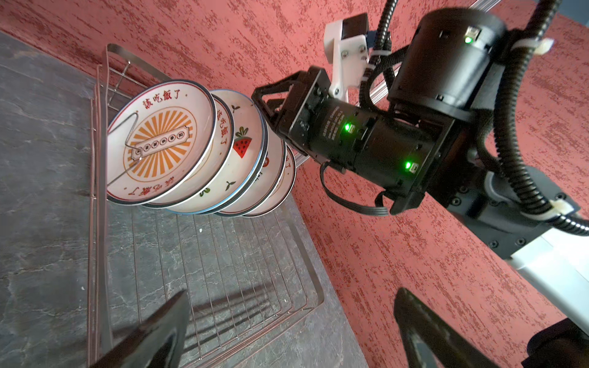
Figure out whether pixel (146, 54) or the plates @ (243, 143) is nearer the camera. Return JSON. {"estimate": "plates @ (243, 143)"}
Figure out whether pixel (413, 88) or pixel (225, 248) is nearer the camera. Return JSON. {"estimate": "pixel (413, 88)"}
Which is nearest the camera out of pixel (524, 201) and pixel (154, 334)? Return JSON. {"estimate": "pixel (154, 334)"}
